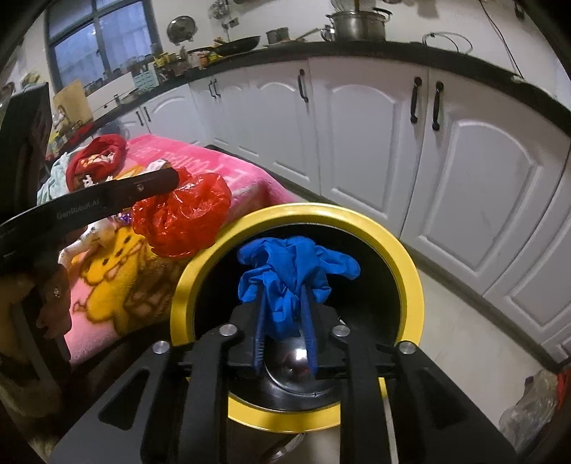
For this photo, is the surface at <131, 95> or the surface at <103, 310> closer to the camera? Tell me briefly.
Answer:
The surface at <103, 310>, it seems.
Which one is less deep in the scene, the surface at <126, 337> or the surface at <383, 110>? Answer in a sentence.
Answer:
I'd say the surface at <126, 337>.
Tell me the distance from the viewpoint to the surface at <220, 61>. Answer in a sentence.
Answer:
The camera is 0.946 metres from the surface at <220, 61>.
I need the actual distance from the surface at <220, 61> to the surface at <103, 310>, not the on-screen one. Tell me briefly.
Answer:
roughly 1.347 metres
